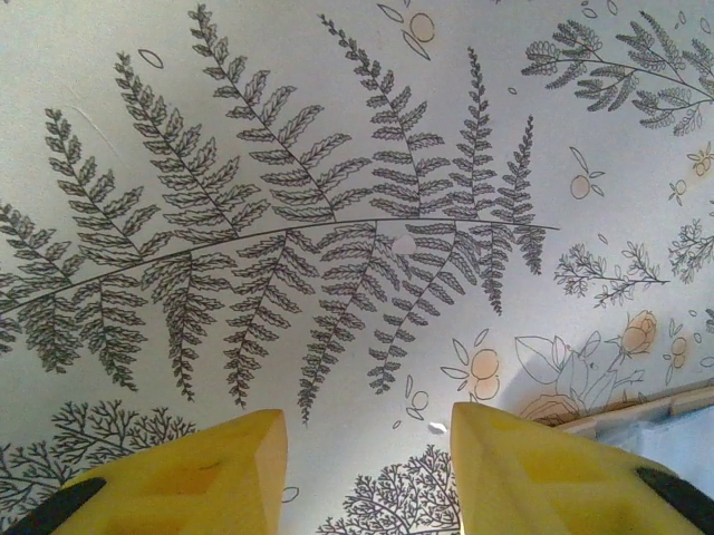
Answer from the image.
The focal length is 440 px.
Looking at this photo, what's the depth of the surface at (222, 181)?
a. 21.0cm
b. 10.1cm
b
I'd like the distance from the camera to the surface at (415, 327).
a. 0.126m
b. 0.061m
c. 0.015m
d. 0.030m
a
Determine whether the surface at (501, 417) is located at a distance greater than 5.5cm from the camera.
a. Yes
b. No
a
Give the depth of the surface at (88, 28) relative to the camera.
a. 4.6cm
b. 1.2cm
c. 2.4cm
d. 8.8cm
d
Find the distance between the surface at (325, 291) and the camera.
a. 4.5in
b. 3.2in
a
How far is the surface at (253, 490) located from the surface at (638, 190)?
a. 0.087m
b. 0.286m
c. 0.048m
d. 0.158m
d
